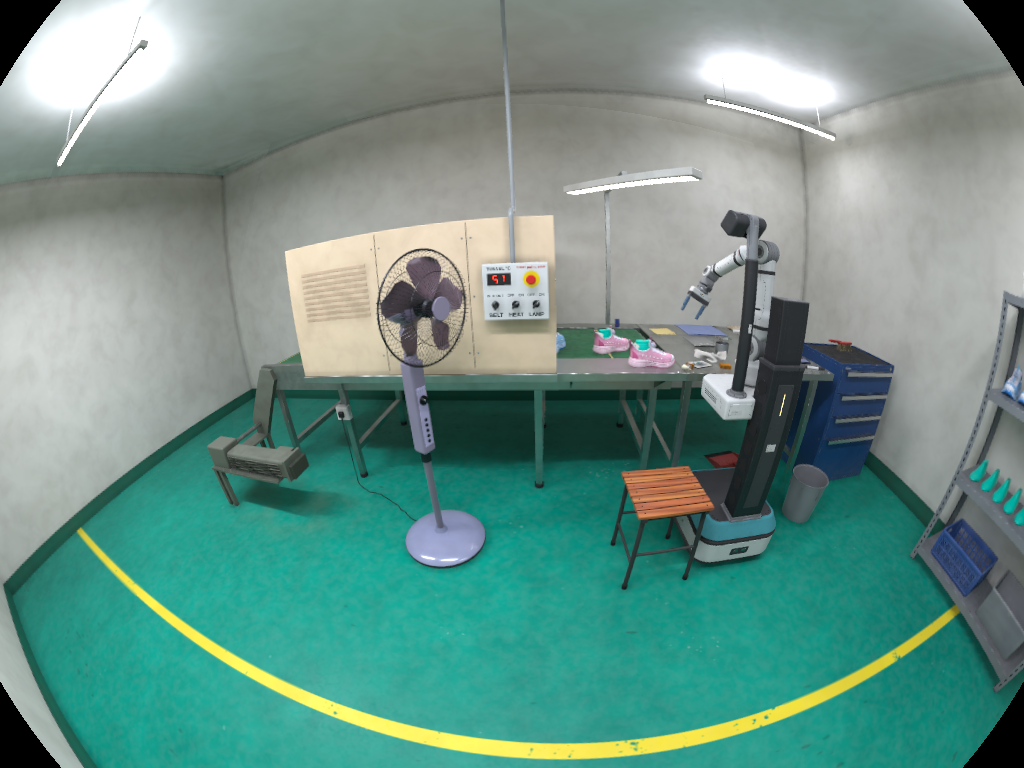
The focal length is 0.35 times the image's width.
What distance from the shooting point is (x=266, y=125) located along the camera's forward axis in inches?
77.75

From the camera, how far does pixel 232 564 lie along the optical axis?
1361mm

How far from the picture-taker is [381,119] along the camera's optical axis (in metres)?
2.464

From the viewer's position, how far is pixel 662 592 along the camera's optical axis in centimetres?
128.7

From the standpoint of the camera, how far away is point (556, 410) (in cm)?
308.4

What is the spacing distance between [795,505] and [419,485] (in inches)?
89.45

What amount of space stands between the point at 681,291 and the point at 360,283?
2545 millimetres

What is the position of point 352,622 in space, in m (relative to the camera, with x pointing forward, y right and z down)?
(1.184, -0.683, 1.021)

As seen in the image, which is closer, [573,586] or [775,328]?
[775,328]

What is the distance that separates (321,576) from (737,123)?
4.472 meters

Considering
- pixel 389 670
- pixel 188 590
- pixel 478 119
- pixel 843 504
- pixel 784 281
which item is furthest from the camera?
pixel 784 281

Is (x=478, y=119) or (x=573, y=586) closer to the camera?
(x=573, y=586)

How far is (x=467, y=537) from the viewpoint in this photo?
1653 mm

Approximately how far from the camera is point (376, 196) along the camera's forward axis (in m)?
2.749

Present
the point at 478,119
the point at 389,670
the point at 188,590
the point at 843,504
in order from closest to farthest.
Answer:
1. the point at 389,670
2. the point at 188,590
3. the point at 843,504
4. the point at 478,119

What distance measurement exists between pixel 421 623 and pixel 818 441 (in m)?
2.433

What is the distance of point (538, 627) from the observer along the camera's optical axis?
1.200 m

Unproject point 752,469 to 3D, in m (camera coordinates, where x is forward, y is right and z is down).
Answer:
(1.192, 0.976, 0.347)

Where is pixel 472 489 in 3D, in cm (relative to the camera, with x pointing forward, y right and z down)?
(210.2, -24.1, 64.3)

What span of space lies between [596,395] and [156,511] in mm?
3903

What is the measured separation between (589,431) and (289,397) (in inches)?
131.36

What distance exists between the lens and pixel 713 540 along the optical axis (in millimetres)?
1298

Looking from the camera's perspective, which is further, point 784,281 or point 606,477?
point 784,281
